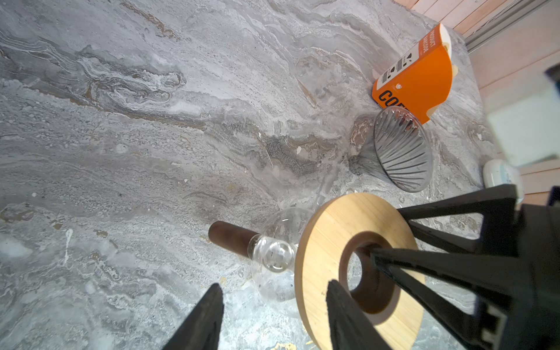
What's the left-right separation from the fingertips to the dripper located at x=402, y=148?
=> 7.7 in to the right
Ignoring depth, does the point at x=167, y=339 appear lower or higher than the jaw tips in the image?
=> lower
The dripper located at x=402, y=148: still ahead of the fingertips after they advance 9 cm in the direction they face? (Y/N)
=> Y
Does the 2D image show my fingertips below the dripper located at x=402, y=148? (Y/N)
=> Y
